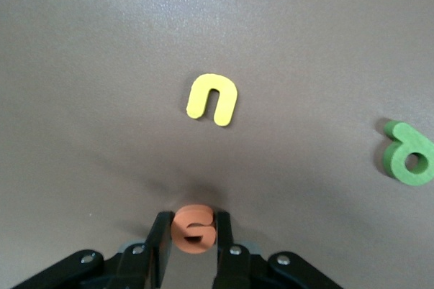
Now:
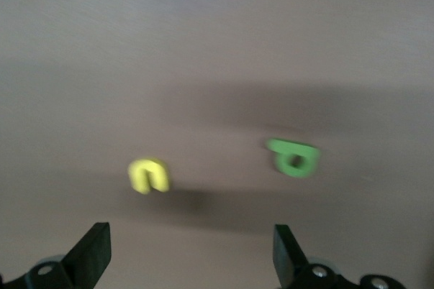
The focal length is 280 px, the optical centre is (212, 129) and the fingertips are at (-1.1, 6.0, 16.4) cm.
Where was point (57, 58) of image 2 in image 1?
out of view
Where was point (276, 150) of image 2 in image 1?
[398, 137]
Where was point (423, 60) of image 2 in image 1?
out of view
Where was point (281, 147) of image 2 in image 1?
[406, 132]
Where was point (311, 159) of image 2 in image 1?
[433, 164]
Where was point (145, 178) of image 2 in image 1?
[206, 98]
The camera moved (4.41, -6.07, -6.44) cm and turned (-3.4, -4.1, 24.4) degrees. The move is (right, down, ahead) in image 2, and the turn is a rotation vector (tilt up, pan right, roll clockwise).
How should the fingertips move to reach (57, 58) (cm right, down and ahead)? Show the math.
In image 1: out of view, so can't triangulate
Depth by eye ≈ 19.1 cm
Right of the camera = (x - centre x) × depth / focal length = (57 - 212) × 19.1 / 280 = -10.6 cm
Down from the camera = (y - centre y) × depth / focal length = (58 - 129) × 19.1 / 280 = -4.8 cm
Offset = (right, down, depth) - fingertips = (-10.6, -4.8, 19.1) - (-1.1, 6.0, 16.4) = (-9.5, -10.8, 2.7) cm
Between the fingers? no
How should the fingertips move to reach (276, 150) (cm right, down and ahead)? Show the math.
In image 1: (398, 137)
Lens distortion: small
Corrected for the turn = (398, 137) rotated by (3.4, 4.1, -24.4) degrees = (412, 34)
Disparity in x = 412 - 276 = 136 px
Pixels from centre = 412 - 212 = 200 px
Depth = (focal length × move right - pixels from centre × move ahead) / disparity = (280 × 4.41 - 200 × (-6.44)) / 136 = (1234.8 - (-1288)) / 136 = 2522.8 / 136 = 18.6 cm
Right of the camera = (x - centre x) × depth / focal length = (276 - 212) × 18.6 / 280 = 4.3 cm
Down from the camera = (y - centre y) × depth / focal length = (150 - 129) × 18.6 / 280 = 1.4 cm
Offset = (right, down, depth) - fingertips = (4.3, 1.4, 18.6) - (-1.1, 6.0, 16.4) = (5.4, -4.6, 2.2) cm
Between the fingers? no
